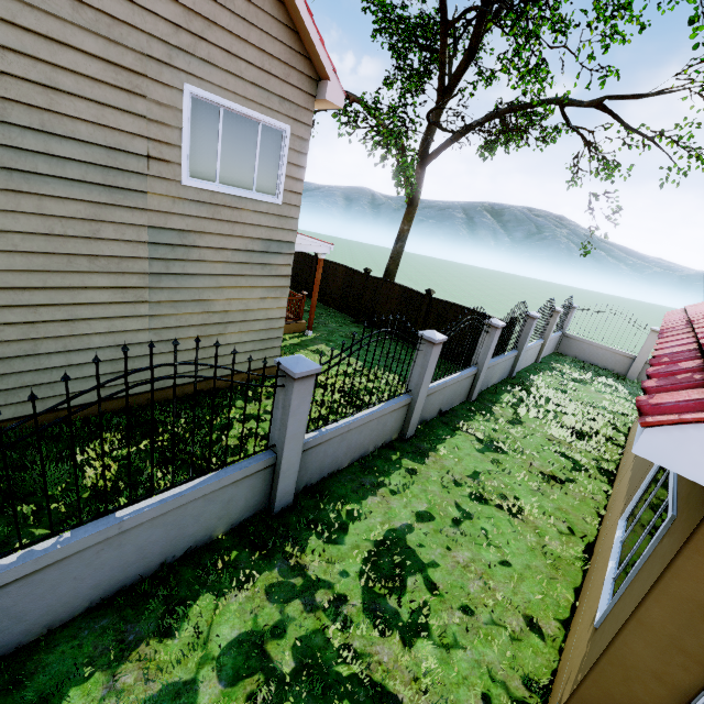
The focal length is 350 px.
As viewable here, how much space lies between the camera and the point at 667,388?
2605mm

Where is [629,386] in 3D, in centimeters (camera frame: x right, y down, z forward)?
(1081, 135, 1370)

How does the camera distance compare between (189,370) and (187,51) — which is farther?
(189,370)

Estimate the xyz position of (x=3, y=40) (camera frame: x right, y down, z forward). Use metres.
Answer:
(-3.87, -3.46, 3.91)

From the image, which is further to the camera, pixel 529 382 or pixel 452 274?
pixel 452 274

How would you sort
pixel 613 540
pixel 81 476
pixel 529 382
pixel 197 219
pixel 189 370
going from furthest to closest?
pixel 529 382 → pixel 189 370 → pixel 197 219 → pixel 81 476 → pixel 613 540

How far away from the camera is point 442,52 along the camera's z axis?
11.3 meters

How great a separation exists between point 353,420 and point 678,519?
4060 millimetres

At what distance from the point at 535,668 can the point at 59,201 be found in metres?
8.19

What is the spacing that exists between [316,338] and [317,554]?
8.31 m

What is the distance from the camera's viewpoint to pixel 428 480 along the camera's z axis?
21.2 feet

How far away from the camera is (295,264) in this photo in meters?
17.5

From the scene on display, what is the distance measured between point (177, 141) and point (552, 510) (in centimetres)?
887

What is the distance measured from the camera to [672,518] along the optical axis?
2.79 metres

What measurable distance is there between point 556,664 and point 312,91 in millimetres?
9455

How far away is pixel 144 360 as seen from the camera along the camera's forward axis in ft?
21.0

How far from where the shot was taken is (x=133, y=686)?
3098 mm

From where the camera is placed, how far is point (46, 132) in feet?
14.5

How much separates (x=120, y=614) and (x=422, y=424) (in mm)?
6146

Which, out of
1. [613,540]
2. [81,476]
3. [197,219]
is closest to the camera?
[613,540]

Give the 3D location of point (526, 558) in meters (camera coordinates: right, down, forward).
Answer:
(2.61, 3.09, 5.27)

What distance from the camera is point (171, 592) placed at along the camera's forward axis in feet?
12.7

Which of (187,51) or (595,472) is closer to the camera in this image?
(187,51)
